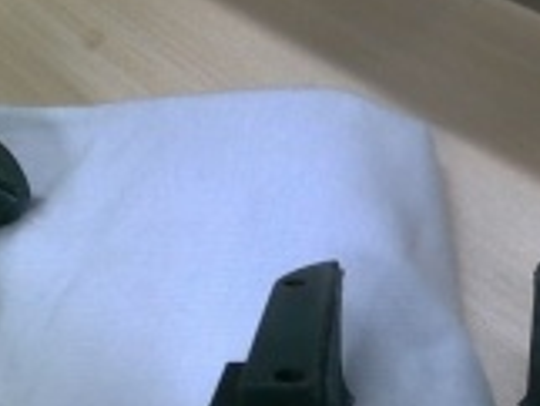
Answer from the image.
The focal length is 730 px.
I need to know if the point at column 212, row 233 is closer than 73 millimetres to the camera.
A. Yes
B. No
B.
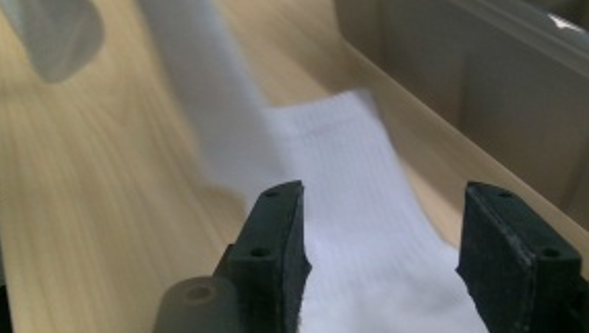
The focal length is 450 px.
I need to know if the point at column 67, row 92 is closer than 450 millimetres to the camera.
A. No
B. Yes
B.
